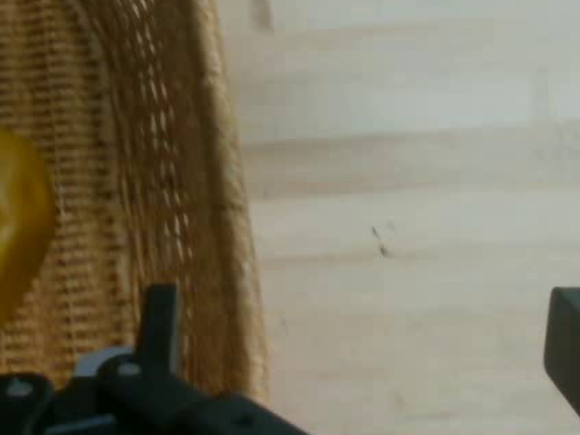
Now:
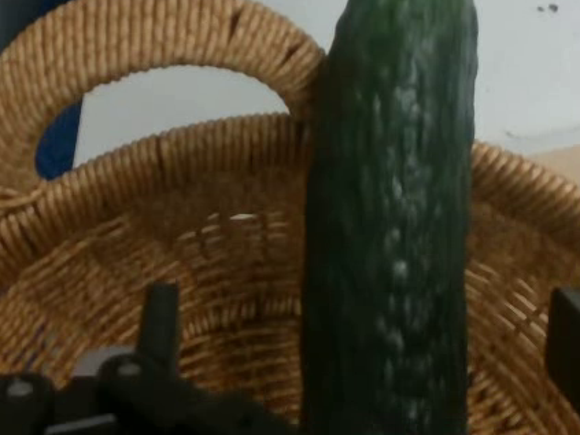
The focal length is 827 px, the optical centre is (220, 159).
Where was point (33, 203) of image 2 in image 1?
out of view
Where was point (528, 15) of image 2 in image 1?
out of view
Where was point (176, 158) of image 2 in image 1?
out of view
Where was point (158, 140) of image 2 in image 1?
out of view
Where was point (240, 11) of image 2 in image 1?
out of view
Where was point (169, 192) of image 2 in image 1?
out of view
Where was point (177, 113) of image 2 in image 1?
out of view
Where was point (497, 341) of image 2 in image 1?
out of view
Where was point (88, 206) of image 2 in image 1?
out of view
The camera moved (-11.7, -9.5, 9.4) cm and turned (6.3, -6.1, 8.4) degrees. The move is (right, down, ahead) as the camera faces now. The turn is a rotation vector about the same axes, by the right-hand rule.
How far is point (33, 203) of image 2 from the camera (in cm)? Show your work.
Same point in image 1: out of view, so can't triangulate
Estimated depth: about 23.5 cm
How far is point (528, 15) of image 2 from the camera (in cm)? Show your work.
Same point in image 1: out of view, so can't triangulate
Estimated depth: about 33.4 cm
